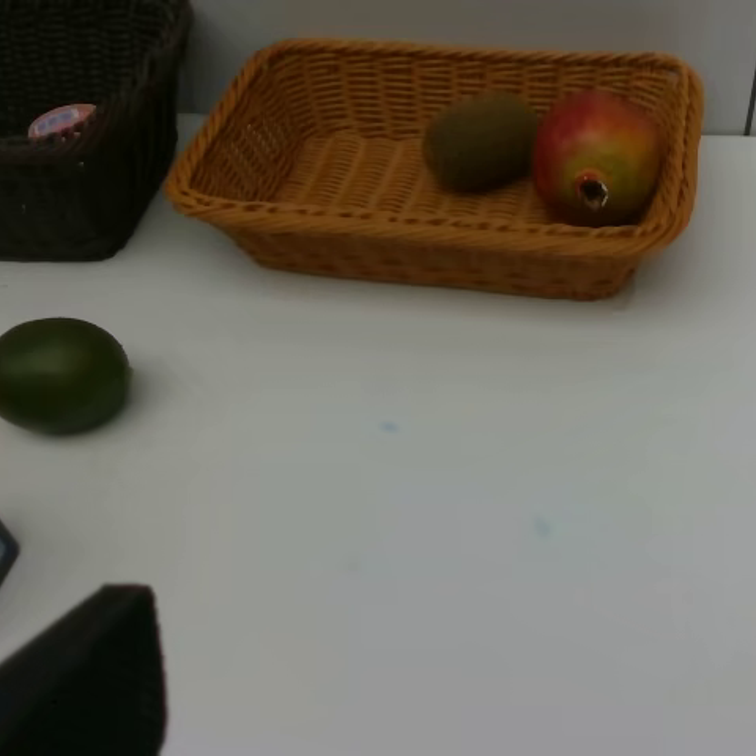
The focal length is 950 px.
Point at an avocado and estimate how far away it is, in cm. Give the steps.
Location: (52, 377)
Opposite edges: (53, 318), (53, 435)
Apparent size = 435 - 318 = 117 px
Physical size: about 6.1 cm
Depth = focal length * physical size / apparent size = 950 * 6.1 / 117 = 49.5 cm
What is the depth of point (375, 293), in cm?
57.7
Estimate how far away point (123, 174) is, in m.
0.59
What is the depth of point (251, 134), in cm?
62.1
